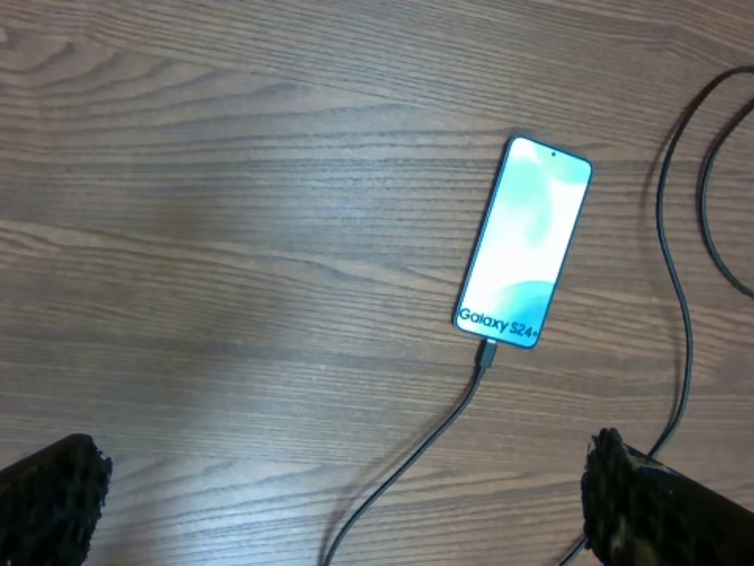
> Along the approach direction, how far must the gripper still advance to reach the phone @ 544,178 (metres)?
0.32
> Could you work out how far sideways the hand has to go to line up with the phone @ 544,178 (metres)? Positive means left.
-0.15
